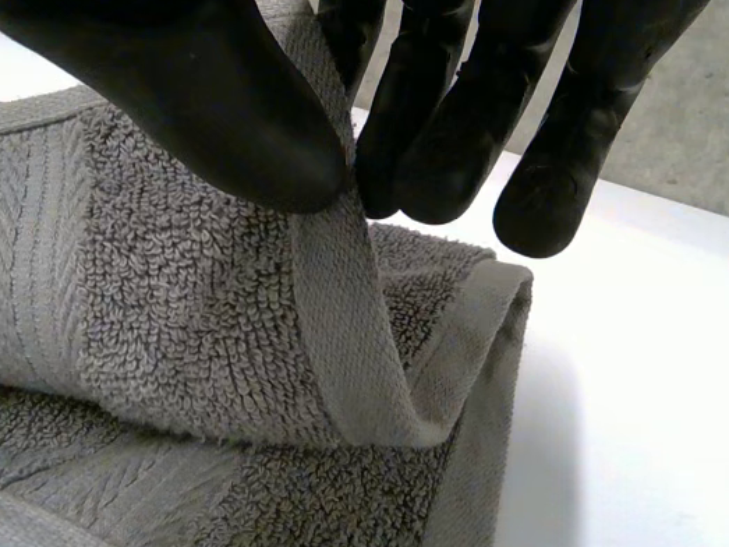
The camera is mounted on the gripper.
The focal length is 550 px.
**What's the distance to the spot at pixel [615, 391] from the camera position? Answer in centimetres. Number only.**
27.2

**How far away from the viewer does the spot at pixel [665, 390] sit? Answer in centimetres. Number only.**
28.0

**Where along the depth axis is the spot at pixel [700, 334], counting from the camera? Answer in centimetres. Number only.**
33.4

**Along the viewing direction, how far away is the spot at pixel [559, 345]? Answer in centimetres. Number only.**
29.5

